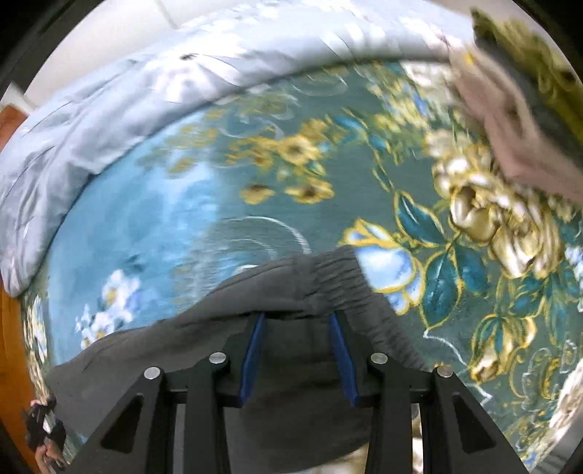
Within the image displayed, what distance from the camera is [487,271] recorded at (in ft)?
0.521

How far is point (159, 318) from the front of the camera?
21.0 centimetres

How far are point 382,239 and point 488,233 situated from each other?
12.2 cm

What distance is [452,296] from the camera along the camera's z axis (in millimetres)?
163

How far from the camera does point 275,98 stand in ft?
0.836

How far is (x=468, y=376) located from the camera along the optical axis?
0.140 m

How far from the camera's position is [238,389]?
0.067m

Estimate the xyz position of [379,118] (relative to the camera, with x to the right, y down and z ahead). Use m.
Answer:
(0.099, -0.164, 0.219)

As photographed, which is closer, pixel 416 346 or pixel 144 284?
pixel 416 346

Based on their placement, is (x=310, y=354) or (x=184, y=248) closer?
(x=310, y=354)

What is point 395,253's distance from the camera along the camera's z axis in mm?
184

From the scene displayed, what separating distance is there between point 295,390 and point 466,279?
17.4 centimetres

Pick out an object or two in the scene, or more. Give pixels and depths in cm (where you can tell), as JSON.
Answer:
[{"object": "pinkish folded garment", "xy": [510, 120]}, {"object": "gathered waistband", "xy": [328, 274], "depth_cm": 14.8}]

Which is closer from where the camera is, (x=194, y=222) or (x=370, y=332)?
(x=370, y=332)

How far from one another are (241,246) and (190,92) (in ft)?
0.902

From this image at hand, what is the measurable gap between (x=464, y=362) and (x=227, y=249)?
0.253m

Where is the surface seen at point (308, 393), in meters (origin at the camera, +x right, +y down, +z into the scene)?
(0.008, 0.092, 0.132)

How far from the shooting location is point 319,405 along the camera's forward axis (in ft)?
0.425
